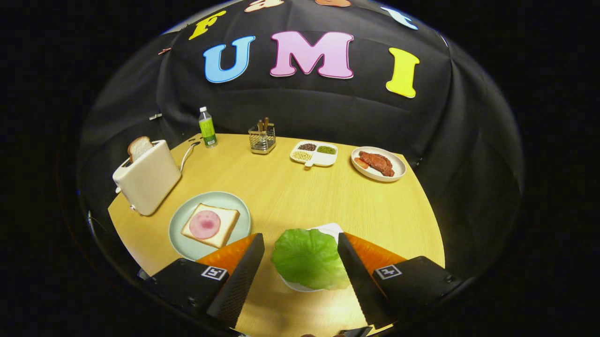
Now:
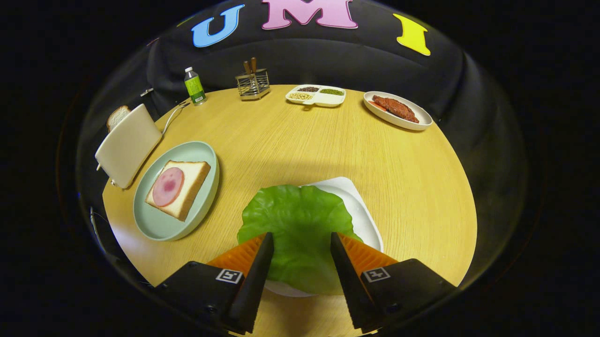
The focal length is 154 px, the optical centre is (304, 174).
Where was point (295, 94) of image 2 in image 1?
[297, 153]
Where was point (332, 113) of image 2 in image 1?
[326, 172]
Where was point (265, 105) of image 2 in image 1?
[273, 162]
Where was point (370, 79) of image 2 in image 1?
[359, 131]
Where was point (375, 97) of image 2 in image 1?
[361, 153]
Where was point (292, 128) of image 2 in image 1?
[297, 186]
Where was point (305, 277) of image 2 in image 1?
[314, 281]
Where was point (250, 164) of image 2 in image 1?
[269, 214]
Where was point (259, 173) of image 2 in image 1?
[277, 221]
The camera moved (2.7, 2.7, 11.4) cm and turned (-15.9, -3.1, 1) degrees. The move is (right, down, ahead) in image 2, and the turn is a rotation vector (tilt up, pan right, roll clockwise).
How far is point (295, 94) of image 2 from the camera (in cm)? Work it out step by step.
In image 1: (297, 153)
Lens distortion: too large to triangulate
Depth by eye ≈ 37.3 cm
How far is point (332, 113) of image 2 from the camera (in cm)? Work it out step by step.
In image 1: (326, 172)
Lens distortion: too large to triangulate
Depth by eye ≈ 32.7 cm
